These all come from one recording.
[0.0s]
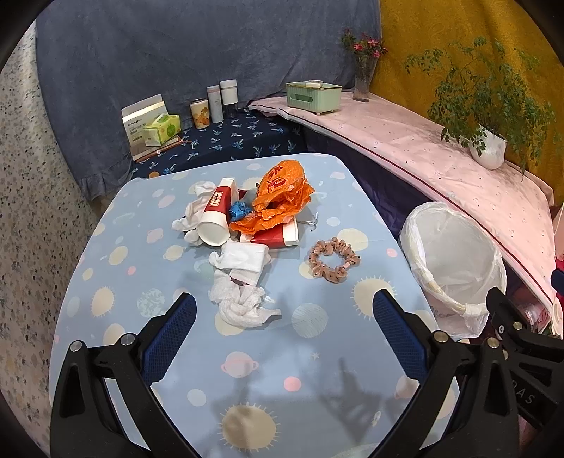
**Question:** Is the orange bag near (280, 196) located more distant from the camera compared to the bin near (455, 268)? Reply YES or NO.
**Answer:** NO

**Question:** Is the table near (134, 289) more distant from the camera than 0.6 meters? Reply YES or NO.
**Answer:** NO

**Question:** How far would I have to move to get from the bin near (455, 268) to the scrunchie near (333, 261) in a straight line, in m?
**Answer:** 0.362 meters

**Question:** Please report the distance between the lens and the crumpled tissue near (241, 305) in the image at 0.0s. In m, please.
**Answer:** 0.256 meters

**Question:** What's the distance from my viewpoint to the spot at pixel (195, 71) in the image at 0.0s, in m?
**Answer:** 0.744 meters

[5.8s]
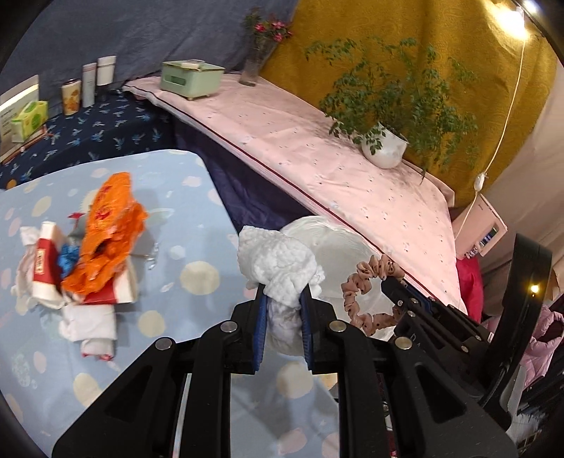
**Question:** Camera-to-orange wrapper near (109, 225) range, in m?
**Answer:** 0.166 meters

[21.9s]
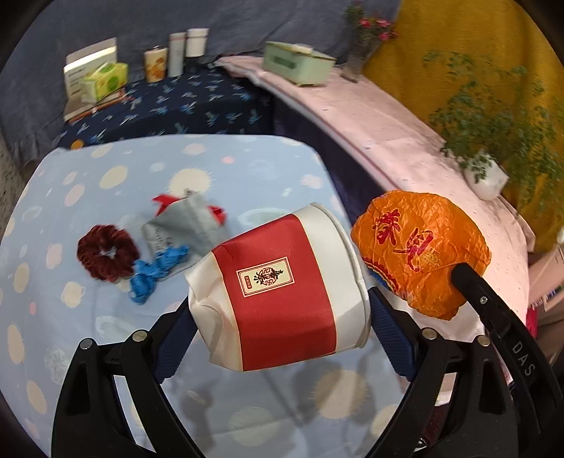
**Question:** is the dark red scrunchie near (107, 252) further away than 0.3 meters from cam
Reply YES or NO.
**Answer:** NO

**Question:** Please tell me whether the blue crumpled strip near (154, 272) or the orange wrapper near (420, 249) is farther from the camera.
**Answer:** the blue crumpled strip

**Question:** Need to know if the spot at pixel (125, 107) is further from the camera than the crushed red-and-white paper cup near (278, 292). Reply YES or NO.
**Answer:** YES

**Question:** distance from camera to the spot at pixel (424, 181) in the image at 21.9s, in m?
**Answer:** 0.395 meters

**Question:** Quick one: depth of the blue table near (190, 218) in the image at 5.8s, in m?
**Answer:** 0.328 meters

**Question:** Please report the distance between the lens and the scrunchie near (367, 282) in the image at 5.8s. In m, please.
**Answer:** 0.192 meters

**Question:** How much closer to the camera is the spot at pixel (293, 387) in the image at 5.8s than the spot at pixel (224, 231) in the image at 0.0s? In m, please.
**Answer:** 0.088 meters

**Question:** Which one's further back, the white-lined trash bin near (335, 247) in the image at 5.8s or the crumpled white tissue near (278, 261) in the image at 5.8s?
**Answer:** the white-lined trash bin

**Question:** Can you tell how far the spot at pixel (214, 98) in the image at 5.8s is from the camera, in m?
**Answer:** 0.635 meters

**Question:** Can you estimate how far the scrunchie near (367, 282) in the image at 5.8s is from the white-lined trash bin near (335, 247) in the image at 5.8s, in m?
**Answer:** 0.250 meters

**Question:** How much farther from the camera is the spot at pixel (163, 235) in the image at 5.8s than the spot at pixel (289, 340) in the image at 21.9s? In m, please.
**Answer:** 0.191 meters

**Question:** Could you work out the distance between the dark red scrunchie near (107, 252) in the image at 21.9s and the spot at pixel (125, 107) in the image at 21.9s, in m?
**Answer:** 0.507 meters

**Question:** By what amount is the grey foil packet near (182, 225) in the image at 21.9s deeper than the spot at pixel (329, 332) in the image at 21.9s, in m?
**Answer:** 0.123 meters

